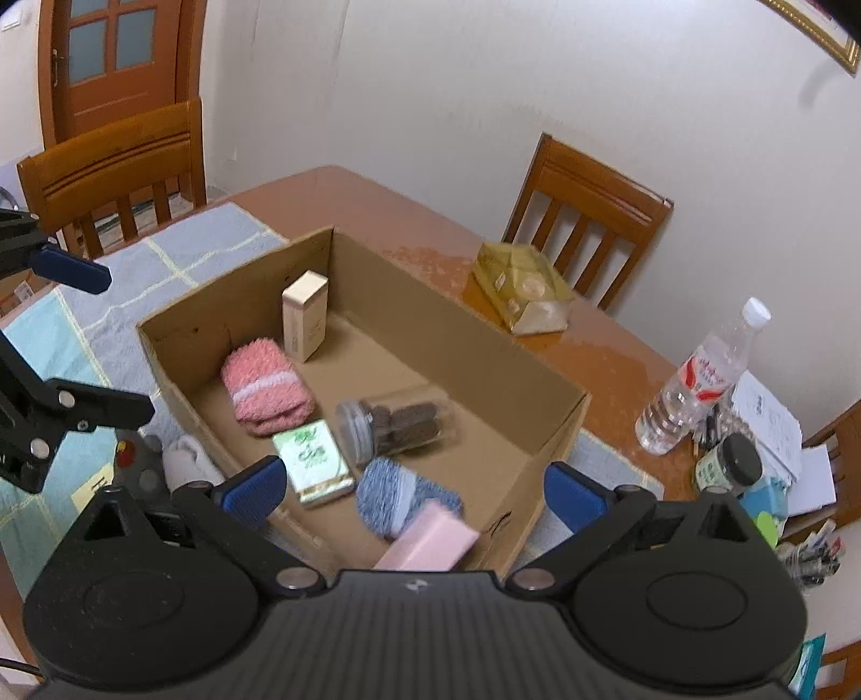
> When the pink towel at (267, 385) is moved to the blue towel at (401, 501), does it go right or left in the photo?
right
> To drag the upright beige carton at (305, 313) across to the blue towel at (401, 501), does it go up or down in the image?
down
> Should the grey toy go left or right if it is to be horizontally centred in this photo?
right
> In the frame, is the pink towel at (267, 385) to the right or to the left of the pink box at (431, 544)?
left
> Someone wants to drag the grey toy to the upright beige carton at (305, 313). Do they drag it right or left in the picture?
right
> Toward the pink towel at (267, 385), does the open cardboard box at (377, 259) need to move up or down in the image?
down
